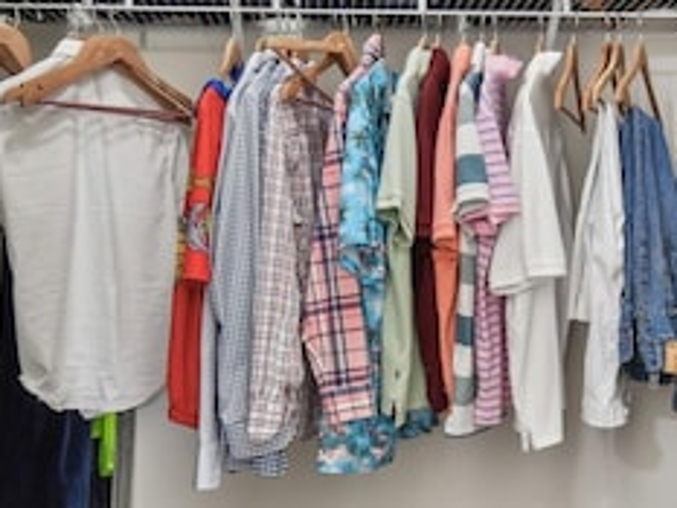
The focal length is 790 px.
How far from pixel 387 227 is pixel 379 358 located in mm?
257

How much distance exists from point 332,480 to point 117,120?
1.00m

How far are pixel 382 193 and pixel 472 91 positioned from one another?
29 cm

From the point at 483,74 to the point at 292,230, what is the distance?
1.64 feet

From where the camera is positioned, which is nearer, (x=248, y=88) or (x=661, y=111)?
(x=248, y=88)

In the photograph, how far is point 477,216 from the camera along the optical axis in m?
1.51

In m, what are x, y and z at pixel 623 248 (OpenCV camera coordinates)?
(0.59, -0.01, 1.62)

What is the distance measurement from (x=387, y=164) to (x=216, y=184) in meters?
0.33

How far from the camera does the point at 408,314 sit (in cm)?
155

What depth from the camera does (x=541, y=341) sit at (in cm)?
159

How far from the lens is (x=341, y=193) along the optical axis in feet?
4.92

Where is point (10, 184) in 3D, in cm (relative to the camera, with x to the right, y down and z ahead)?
(-62, -13, 153)

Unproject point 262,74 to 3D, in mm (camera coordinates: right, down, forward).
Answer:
(-143, -350, 1550)

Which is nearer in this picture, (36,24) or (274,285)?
(274,285)

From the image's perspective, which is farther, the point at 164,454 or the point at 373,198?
the point at 164,454

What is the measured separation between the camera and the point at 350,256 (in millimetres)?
1494

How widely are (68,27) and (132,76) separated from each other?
16.5 inches

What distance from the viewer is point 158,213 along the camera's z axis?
1.59 metres

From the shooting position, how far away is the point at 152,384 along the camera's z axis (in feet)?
5.21

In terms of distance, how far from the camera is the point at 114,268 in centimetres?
156

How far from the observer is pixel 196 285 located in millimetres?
1555
